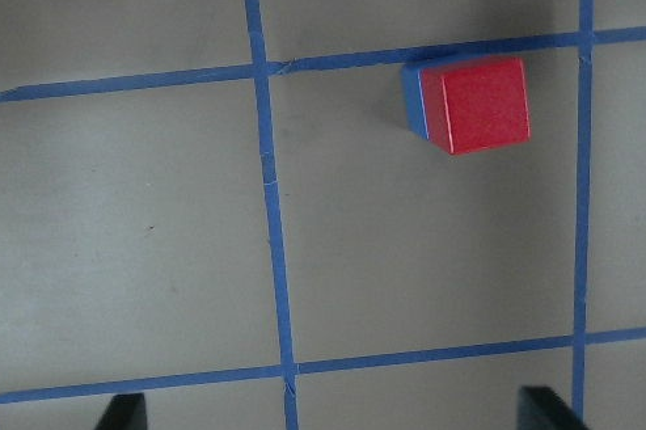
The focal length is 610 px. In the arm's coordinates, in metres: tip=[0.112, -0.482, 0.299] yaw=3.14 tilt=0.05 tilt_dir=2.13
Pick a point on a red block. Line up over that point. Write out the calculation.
Red block: at (473, 97)
Going straight down, the gripper lands at: (288, 197)
Gap right in the picture ≈ 0.106 m
Gap up in the picture ≈ 0.074 m
Picture right, in the arm's axes = (cos(yaw), sin(yaw)) = (cos(3.14), sin(3.14)) = (-1.000, 0.002)
Picture up, in the arm's axes = (-sin(yaw), cos(yaw)) = (-0.002, -1.000)
Move = gap right × picture right + gap up × picture up = 0.106 × (-1.000, 0.002) + 0.074 × (-0.002, -1.000) = (-0.106, -0.074) m
Target = tip + move = (0.112, -0.482) + (-0.106, -0.074) = (0.006, -0.556) m
Length of the move = √((-0.106)² + (-0.074)²) = 0.129 m
Lined up to begin with (within 0.02 m)? 0.129 ≥ 0.02, so no
